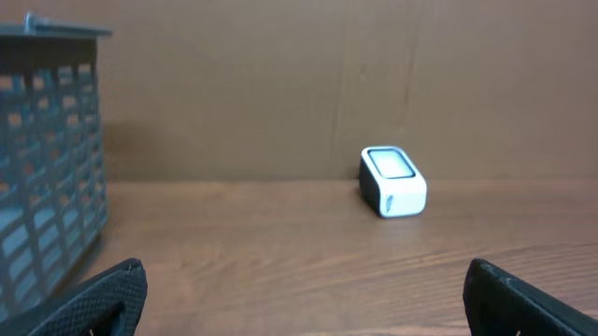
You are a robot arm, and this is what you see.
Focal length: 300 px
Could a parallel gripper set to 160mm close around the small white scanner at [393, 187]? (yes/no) yes
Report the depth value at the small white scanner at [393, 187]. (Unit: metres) 0.51
